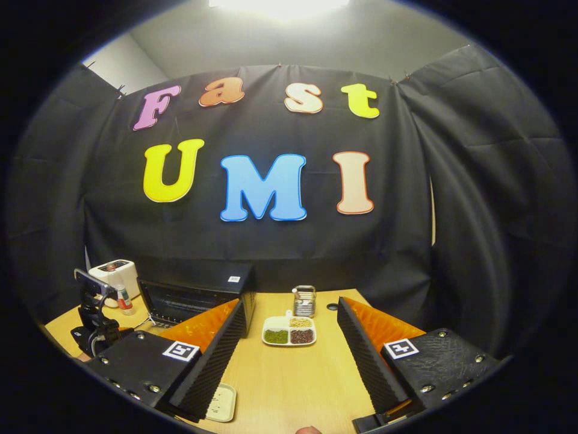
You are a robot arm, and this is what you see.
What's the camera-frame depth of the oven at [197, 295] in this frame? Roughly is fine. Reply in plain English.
From where the picture was taken, the oven at [197, 295] is about 17 inches away.

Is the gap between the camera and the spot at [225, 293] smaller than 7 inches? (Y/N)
N

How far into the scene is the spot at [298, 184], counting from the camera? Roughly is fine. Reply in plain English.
In this image, the depth of the spot at [298, 184] is roughly 28 inches.

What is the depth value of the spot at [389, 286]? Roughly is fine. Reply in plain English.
The z-distance from the camera to the spot at [389, 286] is 29 inches.

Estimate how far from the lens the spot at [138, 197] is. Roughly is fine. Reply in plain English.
Relative to the camera, the spot at [138, 197] sits at a depth of 26 inches.

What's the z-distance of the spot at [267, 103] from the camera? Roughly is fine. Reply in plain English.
Seen from the camera, the spot at [267, 103] lies at a depth of 28 inches.

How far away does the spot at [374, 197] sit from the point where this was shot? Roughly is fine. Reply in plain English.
Seen from the camera, the spot at [374, 197] lies at a depth of 29 inches.

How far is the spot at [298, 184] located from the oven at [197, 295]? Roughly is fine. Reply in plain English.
A string stretched from the spot at [298, 184] to the oven at [197, 295] would measure 22 inches.

